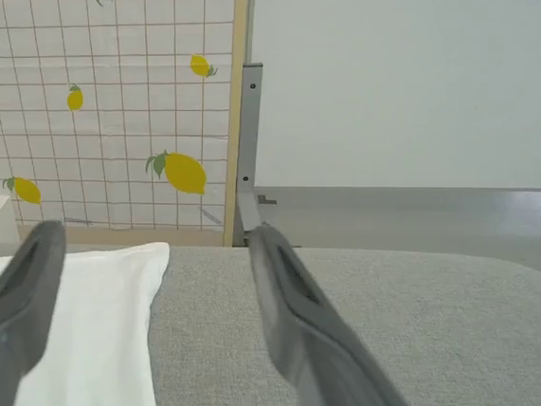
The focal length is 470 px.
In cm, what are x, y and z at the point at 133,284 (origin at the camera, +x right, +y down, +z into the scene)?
(-11.0, 6.8, 37.2)

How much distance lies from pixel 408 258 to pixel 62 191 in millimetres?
697

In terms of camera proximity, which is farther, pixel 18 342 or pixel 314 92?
pixel 314 92

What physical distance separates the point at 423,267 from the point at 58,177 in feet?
2.327

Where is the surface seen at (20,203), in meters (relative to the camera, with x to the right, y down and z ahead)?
(-0.524, 0.003, 0.904)

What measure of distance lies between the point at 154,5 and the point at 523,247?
0.931 m

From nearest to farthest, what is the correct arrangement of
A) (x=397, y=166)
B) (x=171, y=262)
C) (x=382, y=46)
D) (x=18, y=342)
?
(x=18, y=342) → (x=171, y=262) → (x=382, y=46) → (x=397, y=166)

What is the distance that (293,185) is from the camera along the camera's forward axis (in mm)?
1152

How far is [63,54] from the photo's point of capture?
764mm

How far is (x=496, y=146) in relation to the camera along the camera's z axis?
116.3cm

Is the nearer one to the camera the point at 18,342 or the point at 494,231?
the point at 18,342

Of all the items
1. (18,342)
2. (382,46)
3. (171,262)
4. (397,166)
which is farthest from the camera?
(397,166)

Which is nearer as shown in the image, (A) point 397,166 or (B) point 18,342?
(B) point 18,342

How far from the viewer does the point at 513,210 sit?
127.0cm

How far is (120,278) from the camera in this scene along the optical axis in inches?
14.85

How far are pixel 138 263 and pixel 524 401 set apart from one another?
0.914 ft

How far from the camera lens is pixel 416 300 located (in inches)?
15.95

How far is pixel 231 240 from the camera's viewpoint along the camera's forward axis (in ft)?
3.276

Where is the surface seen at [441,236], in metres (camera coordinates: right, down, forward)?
(0.368, 0.075, 1.181)

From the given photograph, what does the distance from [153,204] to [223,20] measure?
38.3cm

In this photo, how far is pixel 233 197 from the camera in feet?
3.120

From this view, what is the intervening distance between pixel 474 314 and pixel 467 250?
77.2 cm

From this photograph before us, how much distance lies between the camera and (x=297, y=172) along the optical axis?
1.140m
